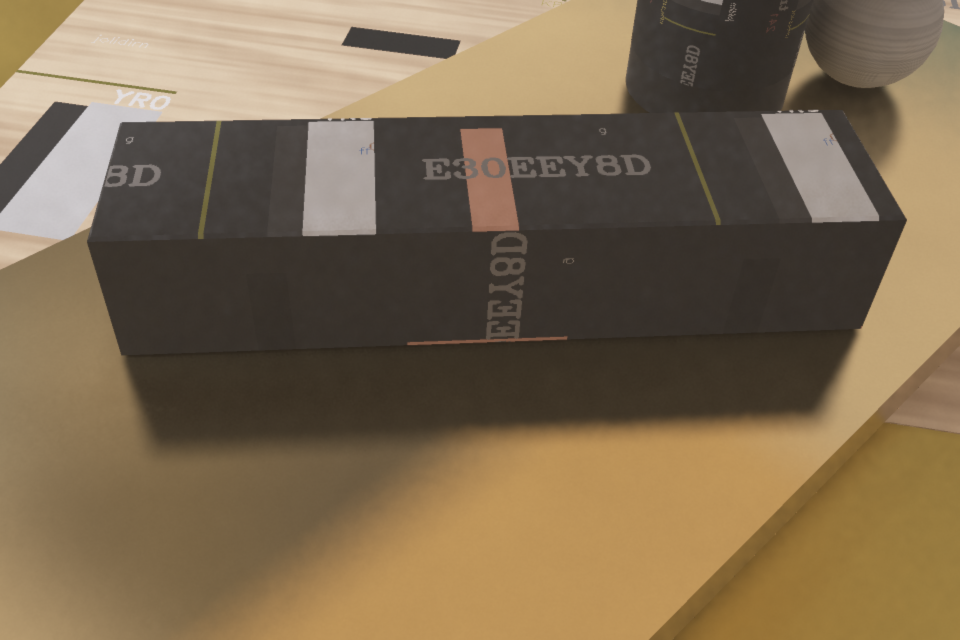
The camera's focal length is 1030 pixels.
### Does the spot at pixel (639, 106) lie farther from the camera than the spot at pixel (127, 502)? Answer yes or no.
Yes.

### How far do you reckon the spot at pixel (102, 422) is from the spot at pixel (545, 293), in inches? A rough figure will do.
4 in.

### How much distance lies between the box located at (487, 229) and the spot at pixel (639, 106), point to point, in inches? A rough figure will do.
5 in.

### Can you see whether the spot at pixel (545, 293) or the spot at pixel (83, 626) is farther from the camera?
The spot at pixel (545, 293).

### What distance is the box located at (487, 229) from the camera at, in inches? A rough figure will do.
9 in.

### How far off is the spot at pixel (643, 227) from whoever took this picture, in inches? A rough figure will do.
9 in.

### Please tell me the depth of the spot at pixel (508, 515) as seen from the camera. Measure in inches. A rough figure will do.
9 in.

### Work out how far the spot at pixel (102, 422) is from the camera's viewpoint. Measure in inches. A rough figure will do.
9 in.

